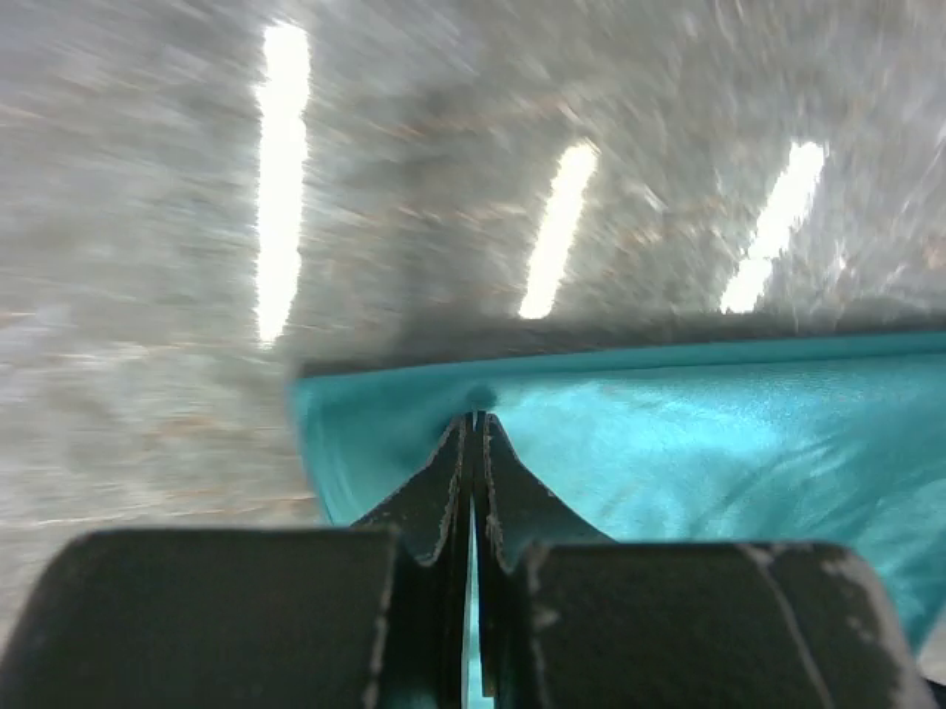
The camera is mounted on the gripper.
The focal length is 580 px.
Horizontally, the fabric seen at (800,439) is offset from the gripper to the right.
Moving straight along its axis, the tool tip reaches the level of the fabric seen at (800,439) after 0.017 meters.
